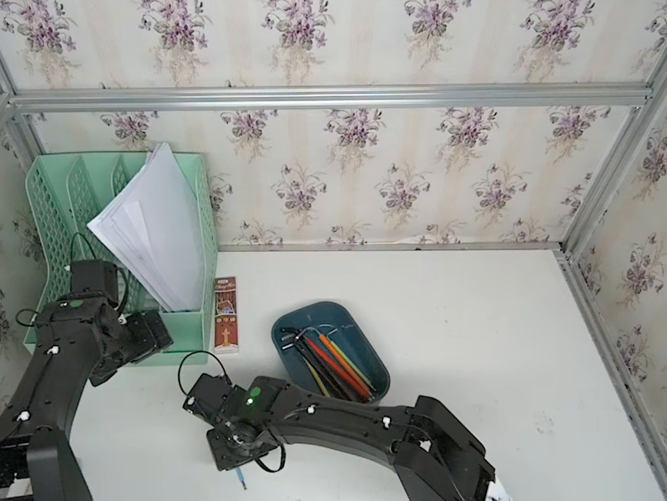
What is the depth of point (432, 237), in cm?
126.7
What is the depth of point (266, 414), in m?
0.65
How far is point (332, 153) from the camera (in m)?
1.10
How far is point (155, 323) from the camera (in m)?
0.82
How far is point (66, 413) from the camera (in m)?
0.52
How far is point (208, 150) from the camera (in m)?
1.09
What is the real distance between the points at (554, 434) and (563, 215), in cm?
55.0
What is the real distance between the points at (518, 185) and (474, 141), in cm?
17.1
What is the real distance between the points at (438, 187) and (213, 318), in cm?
57.9
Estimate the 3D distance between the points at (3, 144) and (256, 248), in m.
0.56
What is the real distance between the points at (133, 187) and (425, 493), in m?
0.71
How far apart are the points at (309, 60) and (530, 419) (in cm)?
77.1
